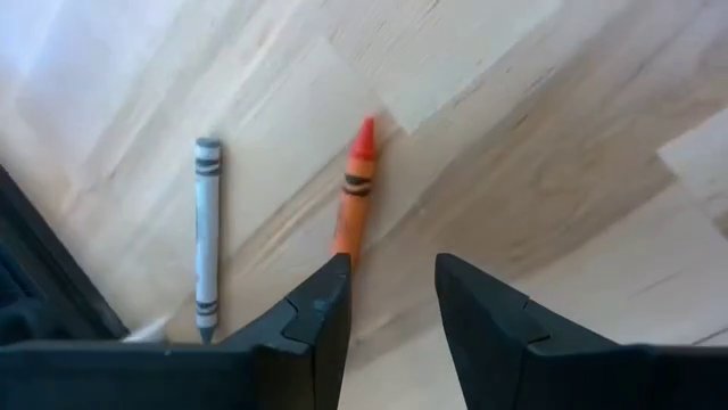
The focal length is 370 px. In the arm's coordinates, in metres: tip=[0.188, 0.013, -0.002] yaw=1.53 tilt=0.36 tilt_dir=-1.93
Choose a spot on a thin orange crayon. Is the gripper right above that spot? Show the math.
Thin orange crayon: pixel (354, 190)
Where the gripper would land: (410, 257)
Offset right in the image ≈ -0.018 m
Offset up in the image ≈ 0.022 m
Image right, in the arm's axes = (cos(yaw), sin(yaw)) = (cos(1.53), sin(1.53)) = (0.041, 0.999)
Image up, in the arm's axes = (-sin(yaw), cos(yaw)) = (-0.999, 0.041)
Move = offset right × image right + offset up × image up = -0.018 × (0.041, 0.999) + 0.022 × (-0.999, 0.041) = (-0.023, -0.017) m
New position = tip + move = (0.188, 0.013) + (-0.023, -0.017) = (0.165, -0.004) m
Distance to move = √((-0.023)² + (-0.017)²) = 0.029 m
Lined up (within 0.02 m)? 0.029 ≥ 0.02, so no
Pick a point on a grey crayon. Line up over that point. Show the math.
Grey crayon: pixel (205, 237)
Where the gripper would land: (410, 257)
Offset right in the image ≈ -0.082 m
Offset up in the image ≈ 0.000 m
Image right, in the arm's axes = (cos(yaw), sin(yaw)) = (cos(1.53), sin(1.53)) = (0.041, 0.999)
Image up, in the arm's axes = (-sin(yaw), cos(yaw)) = (-0.999, 0.041)
Move = offset right × image right + offset up × image up = -0.082 × (0.041, 0.999) + 0.000 × (-0.999, 0.041) = (-0.003, -0.082) m
New position = tip + move = (0.188, 0.013) + (-0.003, -0.082) = (0.185, -0.069) m
Distance to move = √((-0.003)² + (-0.082)²) = 0.082 m
Already lined up (within 0.02 m)? 0.082 ≥ 0.02, so no
